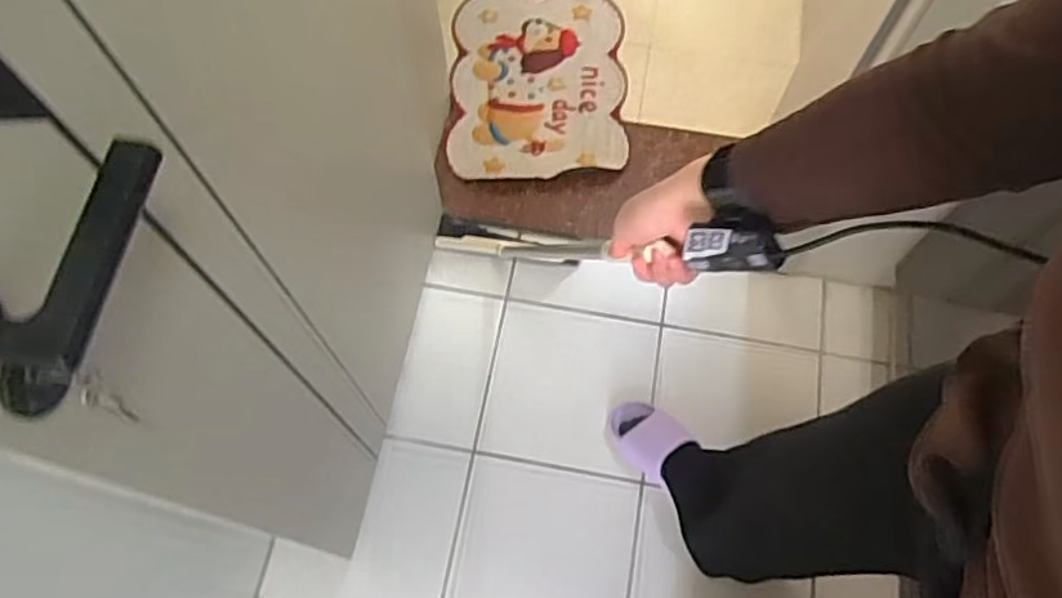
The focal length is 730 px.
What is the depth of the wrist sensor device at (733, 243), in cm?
52.9
